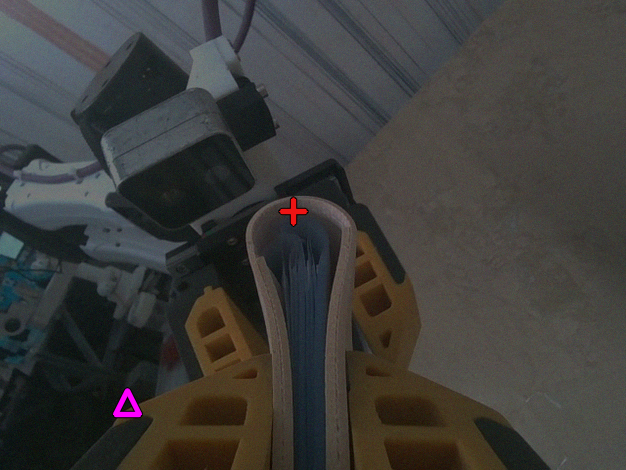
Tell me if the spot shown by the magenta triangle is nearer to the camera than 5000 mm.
Yes
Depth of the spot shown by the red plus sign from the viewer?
It's about 101 mm away.
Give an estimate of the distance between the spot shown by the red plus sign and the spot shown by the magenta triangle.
3301 mm or so.
